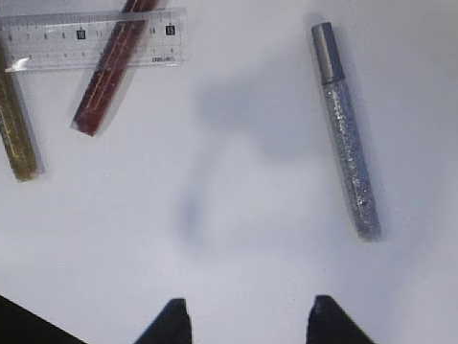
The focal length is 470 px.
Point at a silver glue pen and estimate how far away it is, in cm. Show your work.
Pixel: (345, 129)
Edges: (318, 24), (370, 240)
Size in pixels = √((370 - 318)² + (240 - 24)²) = 222 px
Actual size ≈ 12.9 cm
Distance from the camera = focal length × actual size / size in pixels = 470 × 12.9 / 222 = 27.3 cm
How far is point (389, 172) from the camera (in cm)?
28.7
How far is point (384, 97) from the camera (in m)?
0.280
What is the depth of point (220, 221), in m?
0.294
